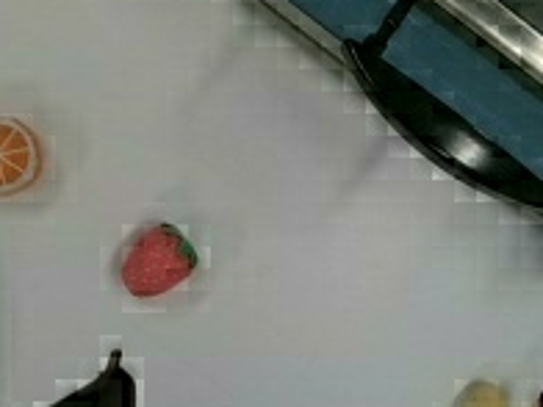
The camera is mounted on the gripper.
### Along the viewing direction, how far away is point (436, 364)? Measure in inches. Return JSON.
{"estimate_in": 23.2}

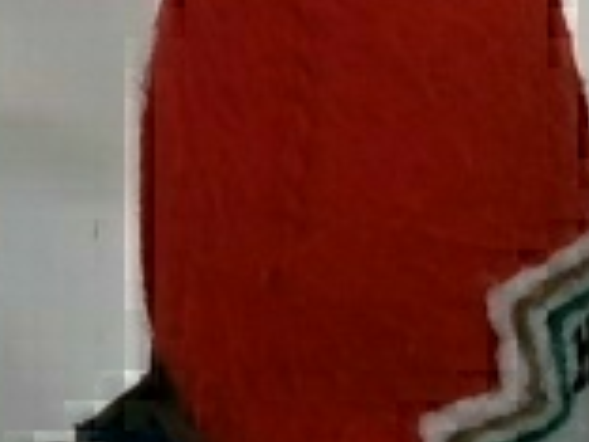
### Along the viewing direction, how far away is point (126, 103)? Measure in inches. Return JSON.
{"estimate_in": 13.8}

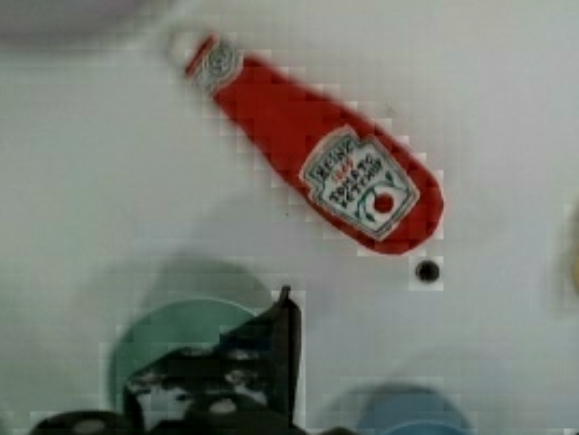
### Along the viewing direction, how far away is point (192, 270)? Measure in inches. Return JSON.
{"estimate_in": 18.5}

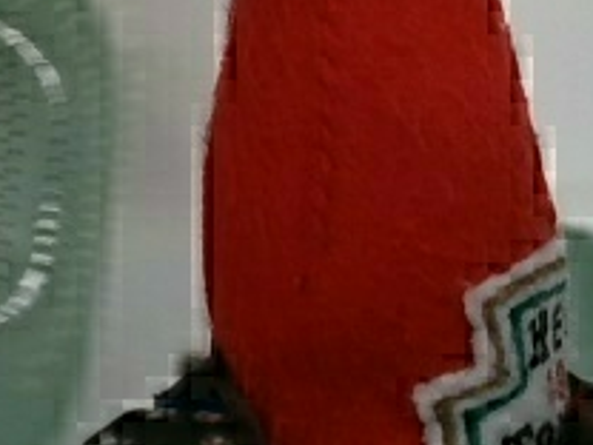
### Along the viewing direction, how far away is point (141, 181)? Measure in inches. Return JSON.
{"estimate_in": 15.0}

